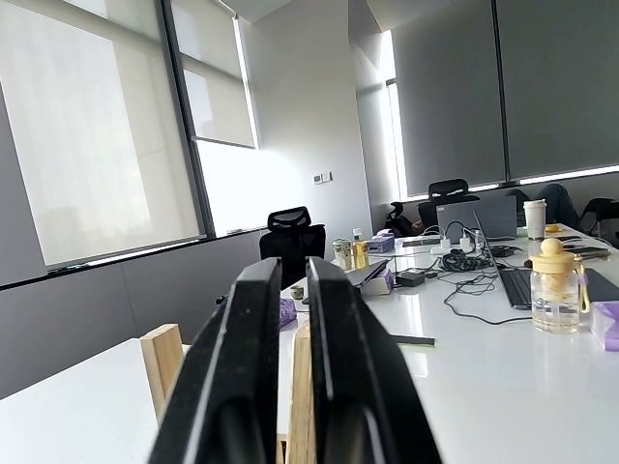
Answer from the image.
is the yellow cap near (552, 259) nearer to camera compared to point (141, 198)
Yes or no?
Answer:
yes
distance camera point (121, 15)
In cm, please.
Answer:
about 171.0 centimeters
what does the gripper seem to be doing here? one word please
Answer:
grasping
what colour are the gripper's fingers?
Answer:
the gripper's fingers are black.
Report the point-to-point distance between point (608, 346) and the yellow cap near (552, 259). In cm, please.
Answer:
about 16.8 centimeters
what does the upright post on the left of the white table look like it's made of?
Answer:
it looks like it's made of wood.
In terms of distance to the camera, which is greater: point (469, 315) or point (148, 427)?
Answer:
point (469, 315)
